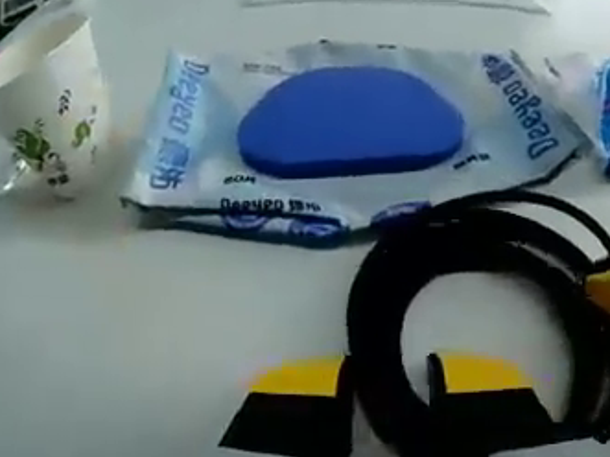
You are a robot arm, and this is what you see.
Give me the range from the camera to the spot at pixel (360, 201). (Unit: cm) Roughly 16.3 centimeters
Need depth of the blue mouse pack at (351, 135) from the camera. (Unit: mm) Roughly 177 millimeters
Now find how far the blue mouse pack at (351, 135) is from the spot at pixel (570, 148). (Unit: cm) Roughly 10.4 centimeters
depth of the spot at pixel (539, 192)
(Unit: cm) Roughly 14.6 centimeters
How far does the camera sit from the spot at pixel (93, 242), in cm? Roughly 17.5 centimeters
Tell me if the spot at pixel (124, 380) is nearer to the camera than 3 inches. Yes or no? No
